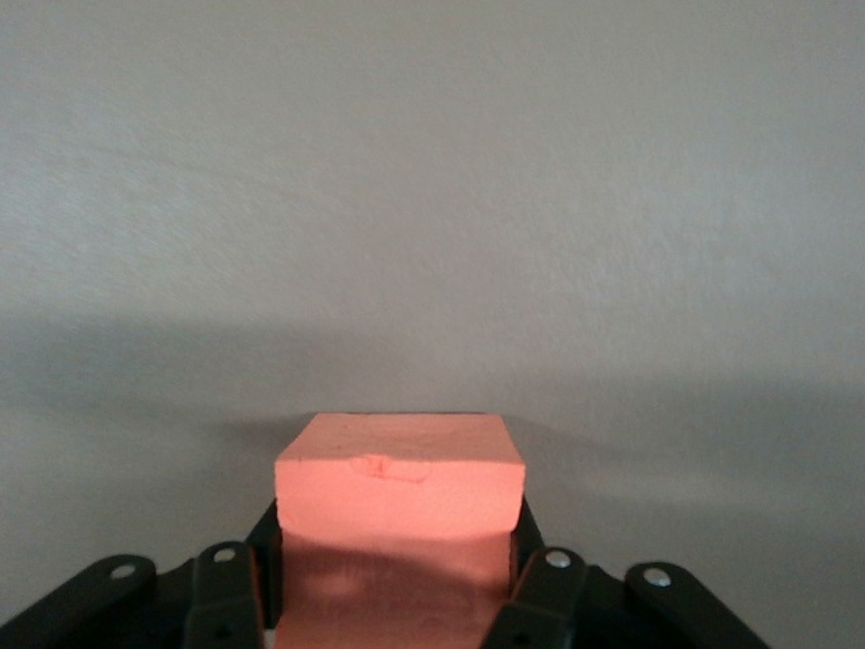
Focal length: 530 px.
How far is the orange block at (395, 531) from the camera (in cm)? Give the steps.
Real size ≈ 5.7 cm
Endpoints: (283, 531), (510, 531)
Size in the image = 510 - 283 = 227 px
Distance = focal length × real size / size in the image = 530 × 5.7 / 227 = 13.3 cm
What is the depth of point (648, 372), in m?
0.182
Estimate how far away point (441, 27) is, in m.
0.178
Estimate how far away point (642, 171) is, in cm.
18.1
